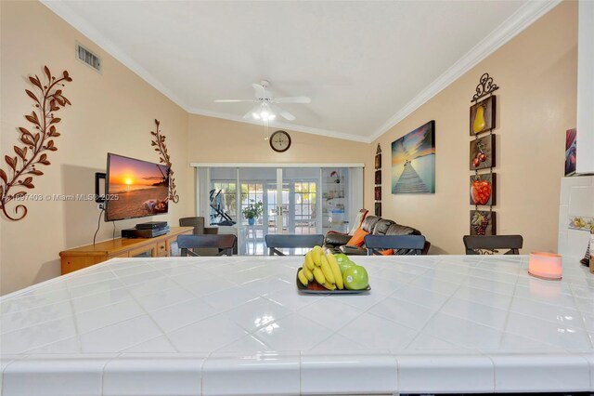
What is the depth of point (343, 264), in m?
0.93
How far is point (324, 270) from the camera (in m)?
0.87
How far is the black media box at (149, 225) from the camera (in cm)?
271.3
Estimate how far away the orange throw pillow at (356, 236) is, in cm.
385.7
